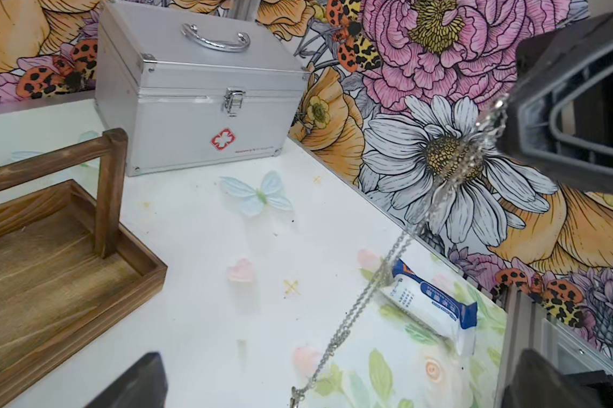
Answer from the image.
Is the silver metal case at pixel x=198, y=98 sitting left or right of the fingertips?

Left

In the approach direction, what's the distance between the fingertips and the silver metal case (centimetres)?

40 cm

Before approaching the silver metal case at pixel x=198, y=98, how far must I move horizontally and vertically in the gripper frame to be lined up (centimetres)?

Left 19 cm, then down 5 cm

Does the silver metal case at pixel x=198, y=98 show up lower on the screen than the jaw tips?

No

